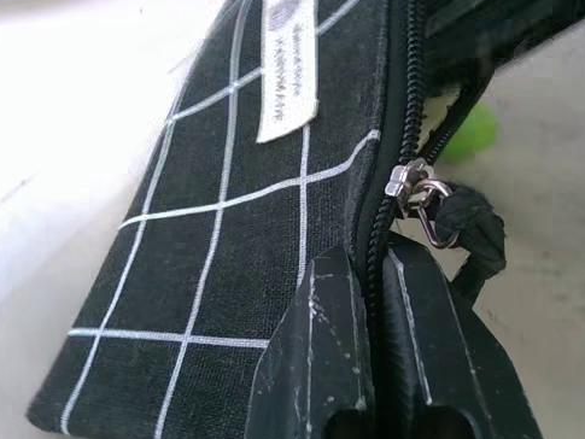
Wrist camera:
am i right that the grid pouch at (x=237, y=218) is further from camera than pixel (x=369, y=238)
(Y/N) Y
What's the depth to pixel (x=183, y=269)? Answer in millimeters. About 139 mm from the camera.
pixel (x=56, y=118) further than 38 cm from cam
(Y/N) N
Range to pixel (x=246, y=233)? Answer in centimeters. Estimated at 12.7 cm.
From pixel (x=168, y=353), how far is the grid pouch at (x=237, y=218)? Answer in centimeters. 4.0 cm or so.
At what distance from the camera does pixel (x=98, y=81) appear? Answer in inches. It's about 9.4 in away.
